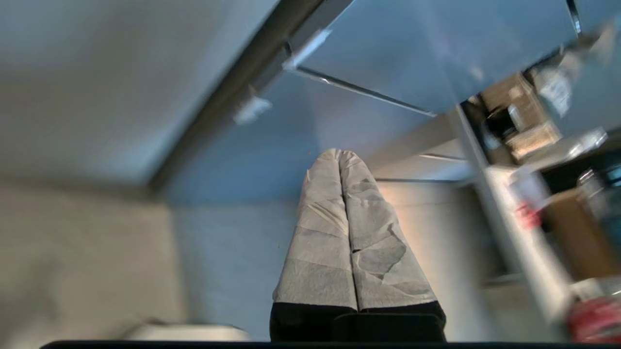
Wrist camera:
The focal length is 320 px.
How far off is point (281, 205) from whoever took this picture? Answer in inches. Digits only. 57.0
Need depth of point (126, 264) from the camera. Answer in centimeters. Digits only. 100.9
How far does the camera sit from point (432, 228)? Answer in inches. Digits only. 87.2
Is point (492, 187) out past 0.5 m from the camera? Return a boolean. True
